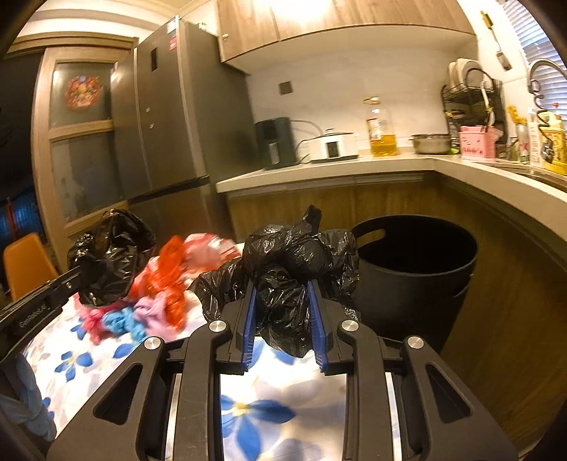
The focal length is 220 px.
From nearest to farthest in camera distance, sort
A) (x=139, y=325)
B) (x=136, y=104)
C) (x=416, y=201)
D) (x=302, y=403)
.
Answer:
(x=302, y=403) → (x=139, y=325) → (x=416, y=201) → (x=136, y=104)

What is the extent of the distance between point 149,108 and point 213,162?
1.621 feet

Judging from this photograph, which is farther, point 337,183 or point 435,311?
point 337,183

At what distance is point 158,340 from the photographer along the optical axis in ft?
0.212

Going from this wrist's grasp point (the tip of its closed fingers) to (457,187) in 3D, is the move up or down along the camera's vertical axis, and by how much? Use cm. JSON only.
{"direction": "up", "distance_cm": 18.0}

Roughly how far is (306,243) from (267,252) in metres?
0.026

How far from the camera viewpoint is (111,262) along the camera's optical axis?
144 millimetres

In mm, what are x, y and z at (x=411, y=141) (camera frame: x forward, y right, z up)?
(1114, 812, 571)

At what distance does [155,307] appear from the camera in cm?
27.1

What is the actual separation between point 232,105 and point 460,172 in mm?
1226

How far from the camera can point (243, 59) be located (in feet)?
3.335

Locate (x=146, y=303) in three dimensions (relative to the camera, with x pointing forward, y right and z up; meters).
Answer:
(0.280, -0.208, -0.109)

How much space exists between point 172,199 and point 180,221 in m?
0.121

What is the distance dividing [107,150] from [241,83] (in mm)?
1051

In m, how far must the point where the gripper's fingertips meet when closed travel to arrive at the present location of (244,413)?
0.157

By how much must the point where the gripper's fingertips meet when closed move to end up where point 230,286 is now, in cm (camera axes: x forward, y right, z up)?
(0.1, -3.3, 0.3)

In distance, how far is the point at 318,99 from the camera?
122.4cm

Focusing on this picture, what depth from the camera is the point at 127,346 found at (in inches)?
9.86

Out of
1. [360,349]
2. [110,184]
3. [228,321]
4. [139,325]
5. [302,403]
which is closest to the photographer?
[360,349]

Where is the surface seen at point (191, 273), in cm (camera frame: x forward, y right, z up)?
(38.3, -16.8, -7.7)

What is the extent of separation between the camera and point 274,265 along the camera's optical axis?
0.408ft

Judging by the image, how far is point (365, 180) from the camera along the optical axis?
0.821 m

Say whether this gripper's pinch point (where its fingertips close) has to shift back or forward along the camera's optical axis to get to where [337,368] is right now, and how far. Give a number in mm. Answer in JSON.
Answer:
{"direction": "back", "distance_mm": 65}

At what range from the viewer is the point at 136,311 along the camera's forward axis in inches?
10.53

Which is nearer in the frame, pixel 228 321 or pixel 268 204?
pixel 228 321

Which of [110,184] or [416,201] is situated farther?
[110,184]

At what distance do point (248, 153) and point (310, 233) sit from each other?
4.322ft
